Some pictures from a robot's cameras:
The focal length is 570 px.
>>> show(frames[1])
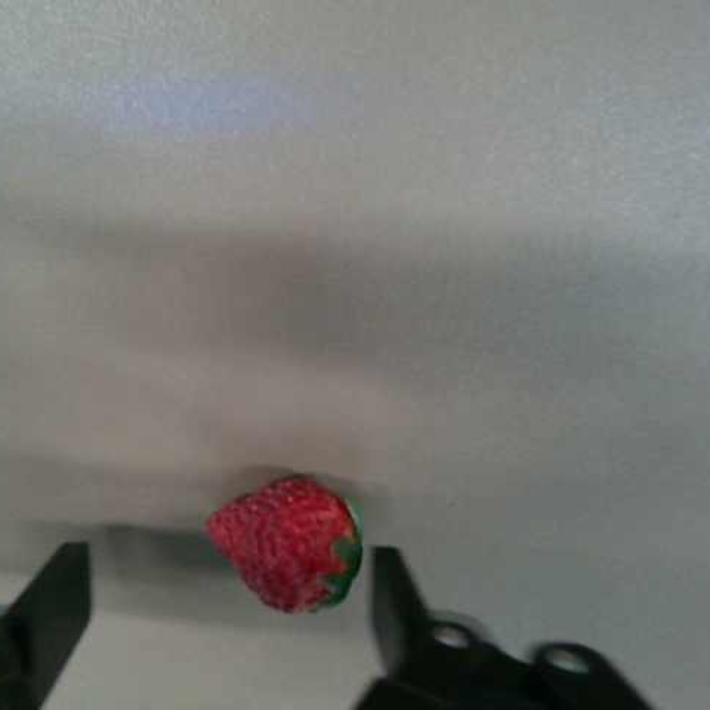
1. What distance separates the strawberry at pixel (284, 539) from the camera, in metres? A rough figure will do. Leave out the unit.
0.13
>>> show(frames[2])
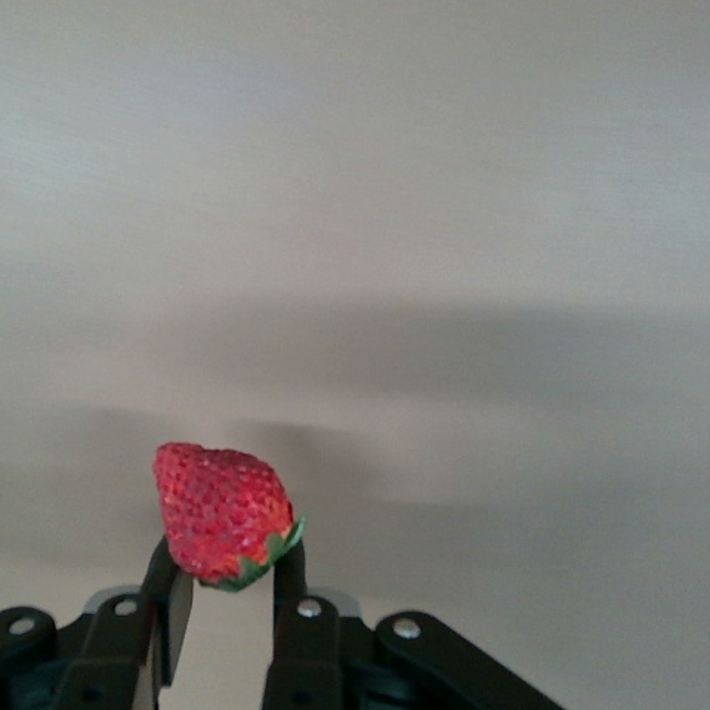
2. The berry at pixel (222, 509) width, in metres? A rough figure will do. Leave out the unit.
0.03
